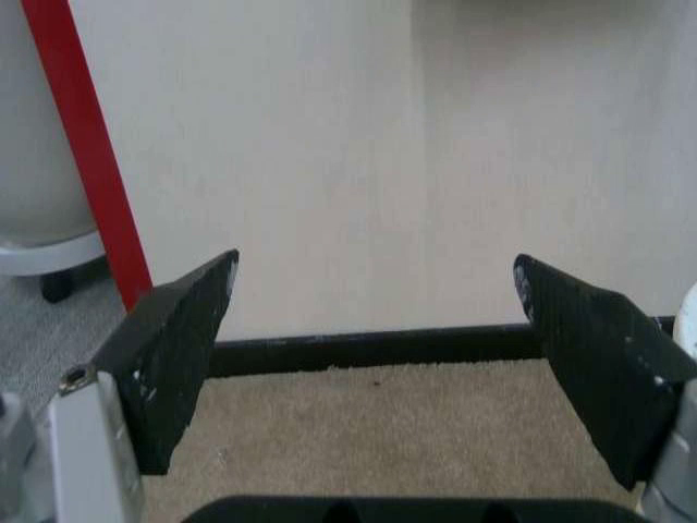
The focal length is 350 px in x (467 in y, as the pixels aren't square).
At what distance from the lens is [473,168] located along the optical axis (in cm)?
46.2

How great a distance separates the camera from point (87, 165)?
1.978 ft

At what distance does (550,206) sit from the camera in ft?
1.577

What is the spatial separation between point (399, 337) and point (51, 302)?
778 mm

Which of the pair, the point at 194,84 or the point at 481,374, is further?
the point at 481,374

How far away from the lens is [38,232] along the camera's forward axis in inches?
28.21

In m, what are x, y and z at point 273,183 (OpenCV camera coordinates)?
(-0.097, -0.082, 0.472)

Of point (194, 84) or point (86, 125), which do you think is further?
point (86, 125)

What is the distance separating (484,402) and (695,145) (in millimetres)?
368

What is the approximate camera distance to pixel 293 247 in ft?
1.673

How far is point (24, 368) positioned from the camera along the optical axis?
64.3 cm

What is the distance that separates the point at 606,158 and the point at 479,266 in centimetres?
18.8

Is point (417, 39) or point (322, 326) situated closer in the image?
point (417, 39)

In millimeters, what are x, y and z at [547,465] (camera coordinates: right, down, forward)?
(263, 197, 458)

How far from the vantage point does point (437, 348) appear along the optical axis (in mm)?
575

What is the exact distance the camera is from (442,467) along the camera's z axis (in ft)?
1.518

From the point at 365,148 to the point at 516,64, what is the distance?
0.193m

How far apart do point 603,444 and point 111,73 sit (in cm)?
52.5

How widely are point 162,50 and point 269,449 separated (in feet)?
1.342

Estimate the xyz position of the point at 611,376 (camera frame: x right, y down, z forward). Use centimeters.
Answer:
(6.6, 2.1, 8.7)

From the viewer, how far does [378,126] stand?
1.452ft
